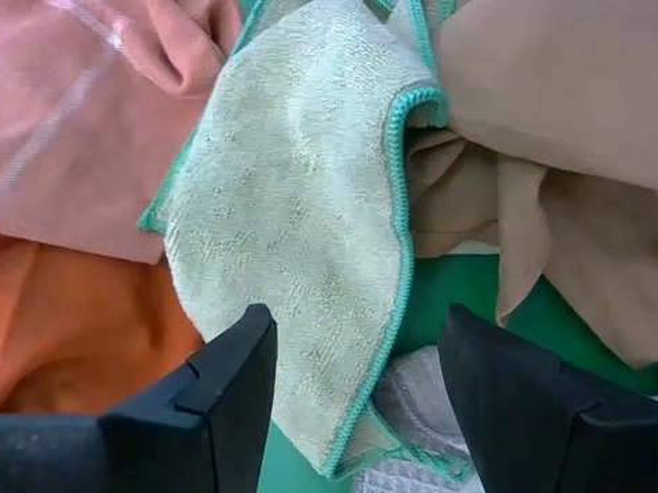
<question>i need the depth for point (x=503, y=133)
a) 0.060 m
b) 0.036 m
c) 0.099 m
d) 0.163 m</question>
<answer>d) 0.163 m</answer>
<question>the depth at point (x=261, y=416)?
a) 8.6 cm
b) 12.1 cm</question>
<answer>a) 8.6 cm</answer>
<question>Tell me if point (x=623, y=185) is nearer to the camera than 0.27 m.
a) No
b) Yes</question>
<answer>b) Yes</answer>
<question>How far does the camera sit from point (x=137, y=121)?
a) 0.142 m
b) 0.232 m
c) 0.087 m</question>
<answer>b) 0.232 m</answer>
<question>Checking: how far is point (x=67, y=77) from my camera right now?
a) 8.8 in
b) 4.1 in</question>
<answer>a) 8.8 in</answer>
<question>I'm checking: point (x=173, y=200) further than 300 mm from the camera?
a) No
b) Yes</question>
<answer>a) No</answer>
